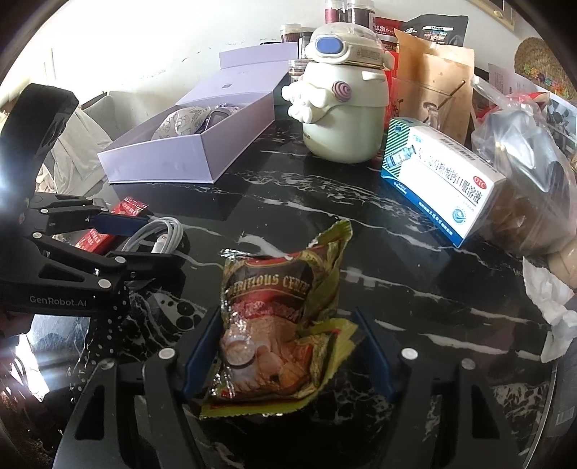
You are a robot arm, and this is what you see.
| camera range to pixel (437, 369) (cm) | 6.1 |
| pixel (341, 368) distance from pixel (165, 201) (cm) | 23.0 |
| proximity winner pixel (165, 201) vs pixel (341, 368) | pixel (341, 368) |
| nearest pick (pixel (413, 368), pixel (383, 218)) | pixel (413, 368) |
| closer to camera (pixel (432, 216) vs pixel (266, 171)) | pixel (432, 216) |
